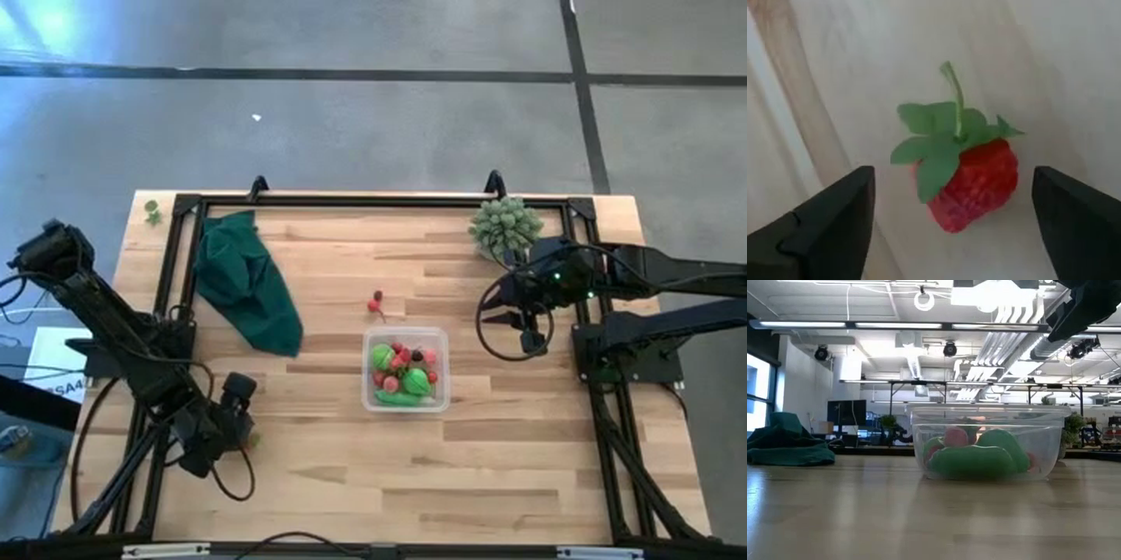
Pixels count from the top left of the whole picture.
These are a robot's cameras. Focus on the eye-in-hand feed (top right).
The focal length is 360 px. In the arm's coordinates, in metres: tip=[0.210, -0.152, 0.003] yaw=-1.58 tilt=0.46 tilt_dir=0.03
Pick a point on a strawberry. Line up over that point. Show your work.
Strawberry: pixel (968, 181)
Where the gripper would land: (962, 184)
Gap right in the picture ≈ 0.002 m
Gap up in the picture ≈ 0.001 m
Picture right, in the arm's axes = (cos(yaw), sin(yaw)) = (cos(-1.58), sin(-1.58)) = (-0.009, -1.000)
Picture up, in the arm's axes = (-sin(yaw), cos(yaw)) = (1.000, -0.009)
Move = gap right * picture right + gap up * picture up = 0.002 * (-0.009, -1.000) + 0.001 * (1.000, -0.009) = (0.001, -0.002) m
New position = tip + move = (0.210, -0.152) + (0.001, -0.002) = (0.211, -0.154) m
Distance to move = sqrt(0.001^2 + (-0.002)^2) = 0.002 m
Lined up before the move (within 0.02 m)? 0.002 < 0.02, so yes
